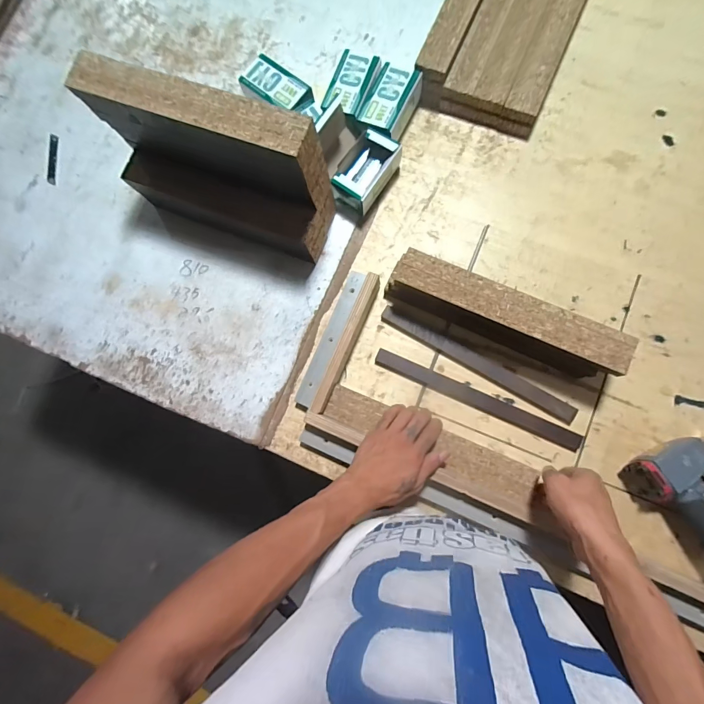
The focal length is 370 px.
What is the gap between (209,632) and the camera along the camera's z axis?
29.8cm

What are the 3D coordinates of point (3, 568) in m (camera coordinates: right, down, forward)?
(-1.199, 0.745, 1.258)

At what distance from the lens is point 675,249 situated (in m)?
0.543

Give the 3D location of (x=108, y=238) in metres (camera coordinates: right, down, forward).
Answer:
(-0.408, -0.190, 0.614)

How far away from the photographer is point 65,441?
1363 mm

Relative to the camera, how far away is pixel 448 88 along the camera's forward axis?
1.862ft

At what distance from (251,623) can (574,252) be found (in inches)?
24.52

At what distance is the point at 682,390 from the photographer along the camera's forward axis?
51.9cm

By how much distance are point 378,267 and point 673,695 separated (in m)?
0.540

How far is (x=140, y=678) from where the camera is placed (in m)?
0.246

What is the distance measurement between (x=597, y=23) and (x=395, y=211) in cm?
44.4

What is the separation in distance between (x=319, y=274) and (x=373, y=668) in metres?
0.494

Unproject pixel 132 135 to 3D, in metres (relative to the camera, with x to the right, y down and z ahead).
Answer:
(-0.322, -0.317, 0.537)

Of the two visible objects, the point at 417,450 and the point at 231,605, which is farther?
the point at 417,450

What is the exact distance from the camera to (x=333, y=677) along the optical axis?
18.9 cm

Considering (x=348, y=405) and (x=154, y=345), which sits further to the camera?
(x=154, y=345)

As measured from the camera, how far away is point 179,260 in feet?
2.008

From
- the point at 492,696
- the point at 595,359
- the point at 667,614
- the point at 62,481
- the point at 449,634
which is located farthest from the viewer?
the point at 62,481

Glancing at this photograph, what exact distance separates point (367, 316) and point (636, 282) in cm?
40.1

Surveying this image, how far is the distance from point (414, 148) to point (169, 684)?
27.67 inches

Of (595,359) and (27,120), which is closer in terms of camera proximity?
(595,359)

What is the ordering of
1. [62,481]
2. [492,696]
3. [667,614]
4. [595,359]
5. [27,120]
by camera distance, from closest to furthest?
[492,696]
[667,614]
[595,359]
[27,120]
[62,481]

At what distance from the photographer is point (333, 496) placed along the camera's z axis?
425 mm
